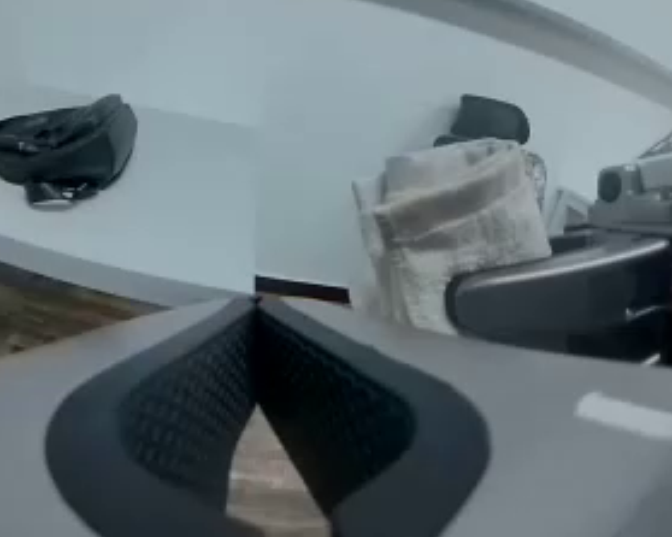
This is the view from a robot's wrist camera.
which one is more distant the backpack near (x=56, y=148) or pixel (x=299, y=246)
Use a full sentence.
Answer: In this photo, of the backpack near (x=56, y=148) and pixel (x=299, y=246), the more distant one is pixel (x=299, y=246).
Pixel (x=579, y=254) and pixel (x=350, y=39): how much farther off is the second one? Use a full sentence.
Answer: Behind pixel (x=579, y=254), at a greater camera distance, sits pixel (x=350, y=39), by 995 millimeters.
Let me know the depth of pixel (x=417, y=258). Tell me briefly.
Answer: Along the camera's viewing axis, pixel (x=417, y=258) is 174 millimeters out.
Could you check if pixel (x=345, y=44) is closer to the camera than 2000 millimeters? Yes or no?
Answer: Yes.
